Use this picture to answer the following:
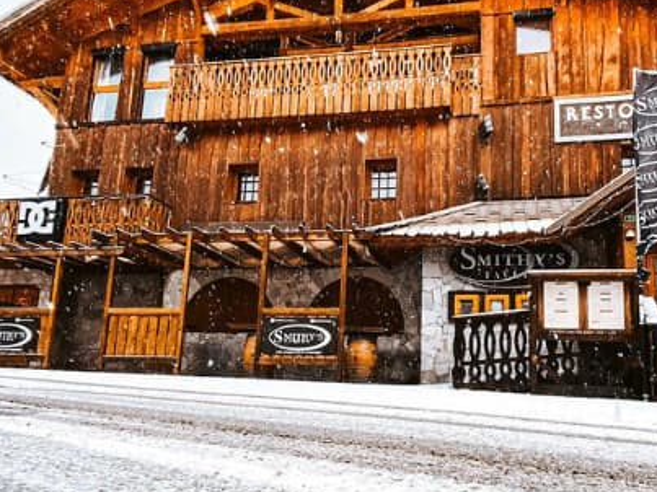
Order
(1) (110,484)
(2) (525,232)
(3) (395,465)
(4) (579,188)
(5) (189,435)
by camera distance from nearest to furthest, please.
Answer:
(1) (110,484), (3) (395,465), (5) (189,435), (2) (525,232), (4) (579,188)

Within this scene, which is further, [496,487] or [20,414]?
[20,414]

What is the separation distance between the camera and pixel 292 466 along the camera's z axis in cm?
168

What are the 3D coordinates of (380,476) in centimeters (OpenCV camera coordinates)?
(13, 59, 158)

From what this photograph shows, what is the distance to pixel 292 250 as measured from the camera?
12.1 metres

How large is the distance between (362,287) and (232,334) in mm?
2873

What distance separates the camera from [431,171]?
42.5 feet

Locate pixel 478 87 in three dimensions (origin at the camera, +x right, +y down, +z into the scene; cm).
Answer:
(309, -328, 1274)

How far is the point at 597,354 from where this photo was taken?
24.4ft

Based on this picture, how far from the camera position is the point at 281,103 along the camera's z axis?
13.4 m

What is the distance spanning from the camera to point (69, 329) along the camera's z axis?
45.4 feet

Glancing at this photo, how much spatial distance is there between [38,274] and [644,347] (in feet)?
42.2

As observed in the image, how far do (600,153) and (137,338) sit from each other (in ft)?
31.7

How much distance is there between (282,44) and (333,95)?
2.69m

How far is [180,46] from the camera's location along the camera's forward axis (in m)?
15.0

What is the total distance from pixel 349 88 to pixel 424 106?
1670 mm

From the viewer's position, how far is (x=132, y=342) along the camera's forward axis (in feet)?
39.4

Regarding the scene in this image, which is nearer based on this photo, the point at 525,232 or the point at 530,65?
the point at 525,232

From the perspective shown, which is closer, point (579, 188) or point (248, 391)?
point (248, 391)

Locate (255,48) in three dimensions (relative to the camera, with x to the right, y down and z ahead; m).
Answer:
(-1.88, -5.05, 15.57)

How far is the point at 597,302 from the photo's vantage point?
7.16 m

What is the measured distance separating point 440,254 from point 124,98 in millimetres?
9064

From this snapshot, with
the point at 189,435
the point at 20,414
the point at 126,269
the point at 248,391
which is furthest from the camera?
the point at 126,269
